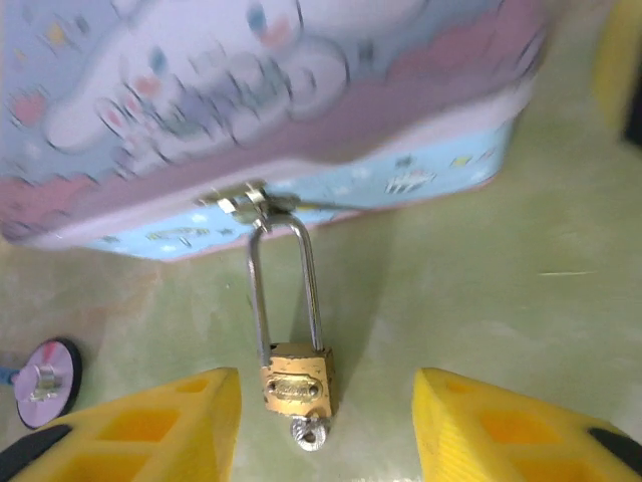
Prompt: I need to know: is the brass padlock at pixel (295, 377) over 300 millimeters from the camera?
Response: no

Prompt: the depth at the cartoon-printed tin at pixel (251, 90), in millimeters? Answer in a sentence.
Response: Looking through the camera, the cartoon-printed tin at pixel (251, 90) is about 109 millimeters away.

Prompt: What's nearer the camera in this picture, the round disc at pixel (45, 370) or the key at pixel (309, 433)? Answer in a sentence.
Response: Of the round disc at pixel (45, 370) and the key at pixel (309, 433), the camera is closer to the key.

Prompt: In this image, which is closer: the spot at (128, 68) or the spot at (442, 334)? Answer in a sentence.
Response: Measured from the camera, the closer of the spot at (128, 68) and the spot at (442, 334) is the spot at (128, 68).

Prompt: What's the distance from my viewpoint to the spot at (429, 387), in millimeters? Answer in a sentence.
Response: The depth at the spot at (429, 387) is 81 millimeters.

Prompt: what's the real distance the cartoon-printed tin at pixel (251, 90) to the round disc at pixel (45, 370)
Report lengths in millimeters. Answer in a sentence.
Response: The straight-line distance between the cartoon-printed tin at pixel (251, 90) and the round disc at pixel (45, 370) is 189 millimeters.

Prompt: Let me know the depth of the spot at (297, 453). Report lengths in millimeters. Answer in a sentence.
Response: Seen from the camera, the spot at (297, 453) lies at a depth of 161 millimeters.

